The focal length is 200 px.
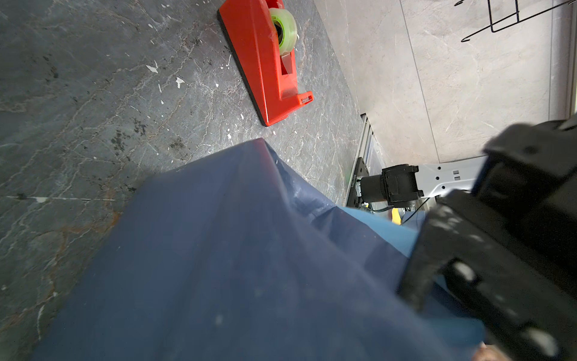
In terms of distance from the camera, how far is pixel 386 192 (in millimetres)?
463

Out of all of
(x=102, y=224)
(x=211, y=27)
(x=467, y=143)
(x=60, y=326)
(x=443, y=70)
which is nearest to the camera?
(x=60, y=326)

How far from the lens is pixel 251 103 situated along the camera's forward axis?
0.920ft

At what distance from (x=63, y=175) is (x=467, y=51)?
803mm

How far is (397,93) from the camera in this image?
0.655 m

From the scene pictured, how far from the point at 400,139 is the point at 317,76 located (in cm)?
46.8

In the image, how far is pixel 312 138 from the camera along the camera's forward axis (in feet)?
1.315

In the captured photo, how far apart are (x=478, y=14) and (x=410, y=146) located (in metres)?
0.386

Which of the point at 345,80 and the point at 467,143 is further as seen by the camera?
the point at 467,143

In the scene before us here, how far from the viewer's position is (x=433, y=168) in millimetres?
398

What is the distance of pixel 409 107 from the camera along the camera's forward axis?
0.672 metres

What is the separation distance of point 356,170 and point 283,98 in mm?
351

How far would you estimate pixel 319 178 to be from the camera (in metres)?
0.395

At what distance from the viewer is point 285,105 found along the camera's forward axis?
267 millimetres

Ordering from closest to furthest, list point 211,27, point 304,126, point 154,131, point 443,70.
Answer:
point 154,131, point 211,27, point 304,126, point 443,70

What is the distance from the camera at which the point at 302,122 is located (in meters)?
0.382

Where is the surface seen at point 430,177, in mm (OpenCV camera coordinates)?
(280, -6, 402)

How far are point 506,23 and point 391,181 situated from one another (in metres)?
0.445

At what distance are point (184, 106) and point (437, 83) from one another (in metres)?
0.708

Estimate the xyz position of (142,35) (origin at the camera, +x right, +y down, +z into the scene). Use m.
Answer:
(-0.136, -0.127, 0.183)

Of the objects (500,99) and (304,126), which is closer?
(304,126)

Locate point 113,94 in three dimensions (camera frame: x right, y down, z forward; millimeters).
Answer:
(-142, -66, 161)

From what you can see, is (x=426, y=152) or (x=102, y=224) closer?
(x=102, y=224)
